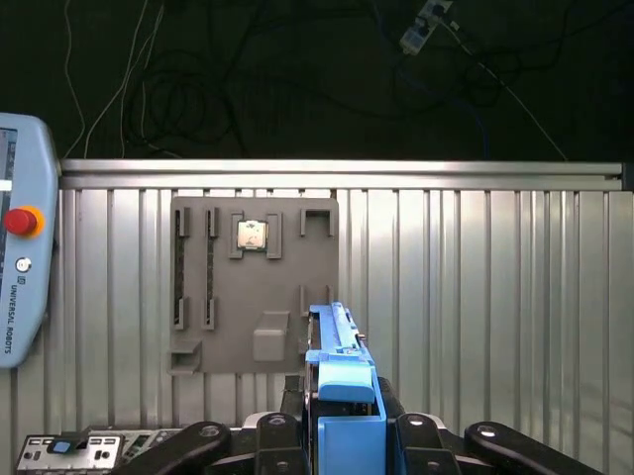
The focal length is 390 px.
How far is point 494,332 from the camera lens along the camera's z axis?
1.661 ft

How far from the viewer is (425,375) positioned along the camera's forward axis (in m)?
0.502

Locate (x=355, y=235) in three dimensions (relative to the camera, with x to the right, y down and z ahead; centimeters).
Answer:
(4.8, -1.0, 49.9)

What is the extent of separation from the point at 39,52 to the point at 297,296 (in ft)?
4.691

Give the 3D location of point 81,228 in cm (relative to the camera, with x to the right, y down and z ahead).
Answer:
(-29.5, -1.8, 48.6)

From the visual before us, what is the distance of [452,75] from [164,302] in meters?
1.270

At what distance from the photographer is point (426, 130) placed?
1.358 metres

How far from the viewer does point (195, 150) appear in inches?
52.27

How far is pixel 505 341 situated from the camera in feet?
1.662

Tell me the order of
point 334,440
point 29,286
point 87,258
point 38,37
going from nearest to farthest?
1. point 334,440
2. point 29,286
3. point 87,258
4. point 38,37

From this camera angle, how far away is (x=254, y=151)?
1.334 meters

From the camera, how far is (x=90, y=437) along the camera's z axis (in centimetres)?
36.4

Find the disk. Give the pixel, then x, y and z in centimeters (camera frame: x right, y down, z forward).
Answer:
(343, 381), at (0.8, 4.3, 12.0)

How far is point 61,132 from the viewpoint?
1.316 m

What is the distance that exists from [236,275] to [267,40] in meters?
1.120

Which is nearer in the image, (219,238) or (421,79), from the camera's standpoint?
(219,238)

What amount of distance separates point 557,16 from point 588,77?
0.243 metres

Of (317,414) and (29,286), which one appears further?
(29,286)
